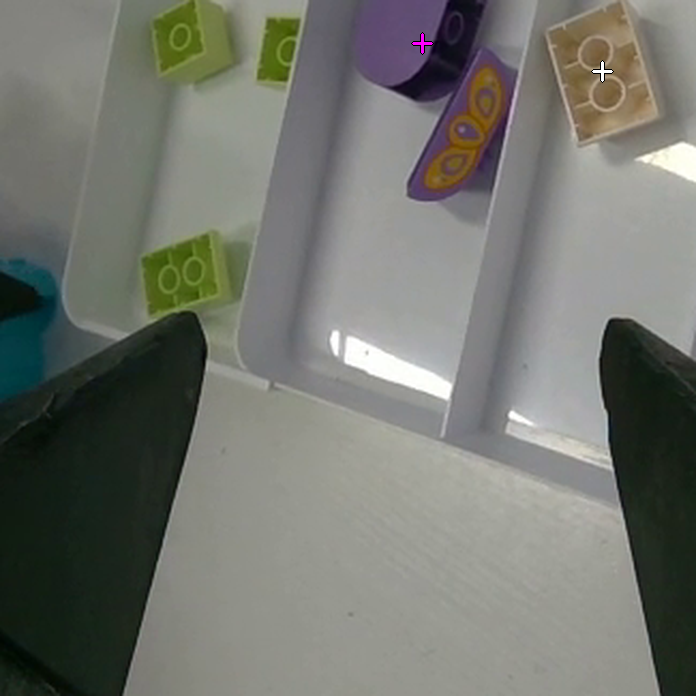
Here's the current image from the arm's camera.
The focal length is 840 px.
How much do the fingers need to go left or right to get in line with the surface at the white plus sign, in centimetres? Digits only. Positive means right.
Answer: +6.7
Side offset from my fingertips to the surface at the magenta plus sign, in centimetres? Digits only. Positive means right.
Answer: +0.2
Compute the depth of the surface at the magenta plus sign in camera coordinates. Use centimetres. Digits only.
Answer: 32.9
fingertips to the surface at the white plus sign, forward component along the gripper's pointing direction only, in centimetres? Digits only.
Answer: 15.9
